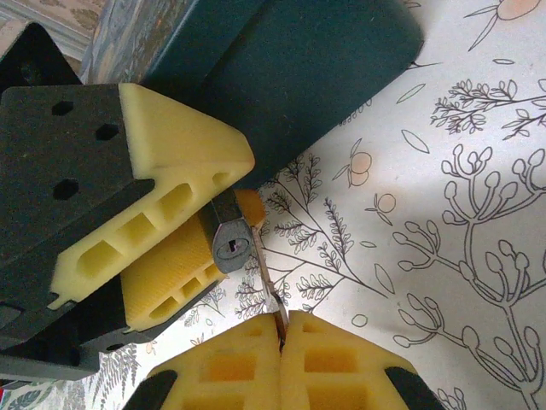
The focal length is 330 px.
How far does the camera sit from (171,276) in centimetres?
11.2

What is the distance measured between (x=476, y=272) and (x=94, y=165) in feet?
0.338

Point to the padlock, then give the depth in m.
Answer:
[232, 246], 0.106 m

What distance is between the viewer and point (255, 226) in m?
0.127

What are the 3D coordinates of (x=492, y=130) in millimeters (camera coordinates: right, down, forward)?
(63, -22, 96)

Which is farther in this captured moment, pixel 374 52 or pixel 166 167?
pixel 374 52

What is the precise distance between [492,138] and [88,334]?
0.453 ft

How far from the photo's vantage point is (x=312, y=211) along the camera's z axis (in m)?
0.141

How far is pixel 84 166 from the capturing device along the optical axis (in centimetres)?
7.7

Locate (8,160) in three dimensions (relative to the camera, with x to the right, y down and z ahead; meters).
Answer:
(-0.063, -0.011, 0.078)

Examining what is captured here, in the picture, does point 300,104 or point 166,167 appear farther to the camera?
point 300,104

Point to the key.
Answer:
(270, 289)

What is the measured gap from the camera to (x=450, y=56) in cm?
11.0

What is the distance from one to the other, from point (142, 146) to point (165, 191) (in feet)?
0.040

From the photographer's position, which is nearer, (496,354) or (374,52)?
(496,354)

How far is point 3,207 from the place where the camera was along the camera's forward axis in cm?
7.1

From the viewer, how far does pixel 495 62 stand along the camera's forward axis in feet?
0.325

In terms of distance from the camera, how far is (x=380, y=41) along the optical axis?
10.7 cm

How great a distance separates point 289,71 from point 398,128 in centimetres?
4.4
